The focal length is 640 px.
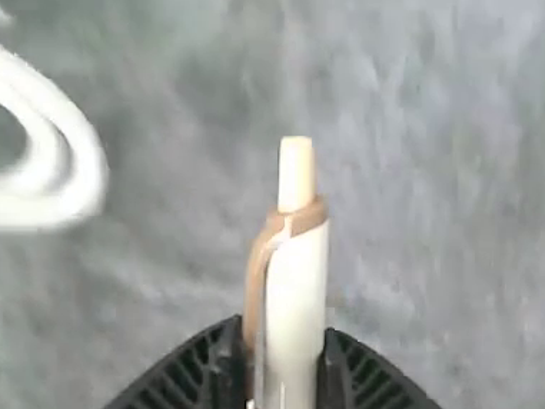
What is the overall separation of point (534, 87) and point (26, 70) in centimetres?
18.2

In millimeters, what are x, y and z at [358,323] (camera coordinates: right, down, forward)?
(31, 43, 228)

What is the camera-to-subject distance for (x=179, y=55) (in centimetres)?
23.9

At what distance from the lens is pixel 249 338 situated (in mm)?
127

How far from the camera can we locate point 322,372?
120mm

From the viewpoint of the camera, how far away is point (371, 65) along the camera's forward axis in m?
0.227

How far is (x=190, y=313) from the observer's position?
0.239 meters

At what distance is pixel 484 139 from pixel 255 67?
3.33 inches

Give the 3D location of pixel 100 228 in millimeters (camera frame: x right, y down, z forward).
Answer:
(-63, 9, 246)

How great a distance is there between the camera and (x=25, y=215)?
251mm

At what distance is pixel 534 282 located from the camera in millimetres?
216

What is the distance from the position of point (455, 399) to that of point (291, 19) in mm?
146

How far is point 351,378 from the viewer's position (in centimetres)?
11.3

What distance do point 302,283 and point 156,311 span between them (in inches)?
5.35

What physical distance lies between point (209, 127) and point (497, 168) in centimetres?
10.3

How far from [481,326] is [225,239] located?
0.317 feet

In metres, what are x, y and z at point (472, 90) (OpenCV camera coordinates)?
(0.069, -0.039, 0.221)

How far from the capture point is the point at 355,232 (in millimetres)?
228
